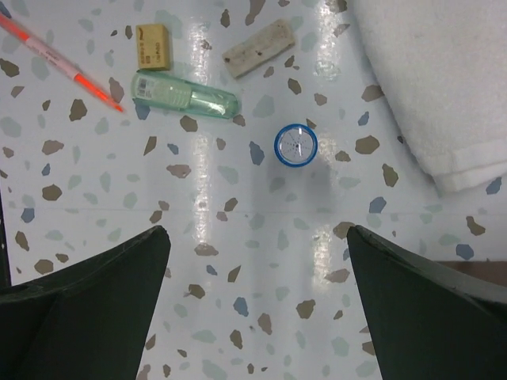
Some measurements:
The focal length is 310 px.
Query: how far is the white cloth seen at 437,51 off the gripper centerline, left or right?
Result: Just about 12.0 cm right.
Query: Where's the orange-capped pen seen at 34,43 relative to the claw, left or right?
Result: The answer is left.
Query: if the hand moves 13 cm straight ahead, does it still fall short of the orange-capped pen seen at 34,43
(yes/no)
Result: yes
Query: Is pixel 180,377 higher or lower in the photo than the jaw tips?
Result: Pixel 180,377 is lower in the photo.
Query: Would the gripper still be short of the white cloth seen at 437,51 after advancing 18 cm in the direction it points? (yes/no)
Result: no
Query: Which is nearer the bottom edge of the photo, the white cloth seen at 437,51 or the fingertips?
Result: The fingertips are nearer the bottom of the photo than the white cloth seen at 437,51.
